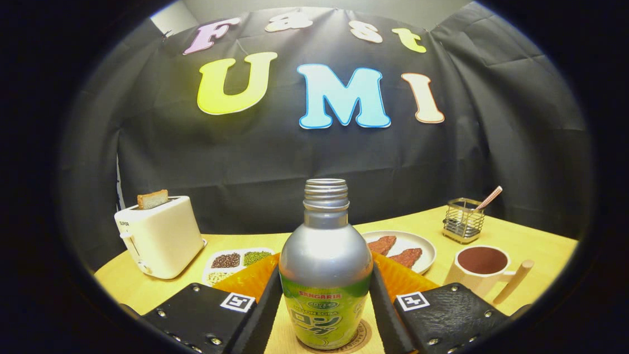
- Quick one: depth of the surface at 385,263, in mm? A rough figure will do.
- 110 millimetres
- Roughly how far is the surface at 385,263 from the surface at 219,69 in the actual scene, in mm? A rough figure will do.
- 792 millimetres
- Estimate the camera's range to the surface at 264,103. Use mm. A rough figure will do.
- 538 millimetres
